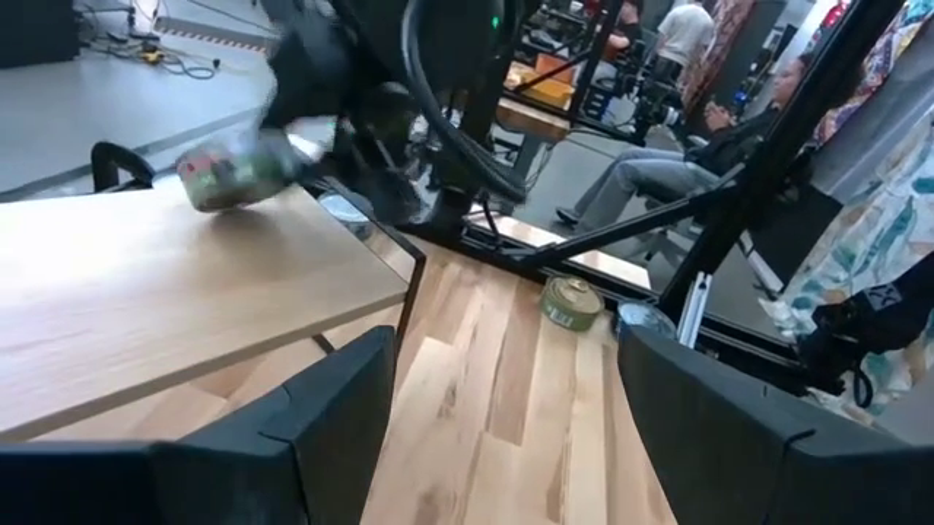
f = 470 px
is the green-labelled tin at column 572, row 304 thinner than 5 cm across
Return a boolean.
False
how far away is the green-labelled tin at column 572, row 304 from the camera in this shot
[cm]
64.8 cm.
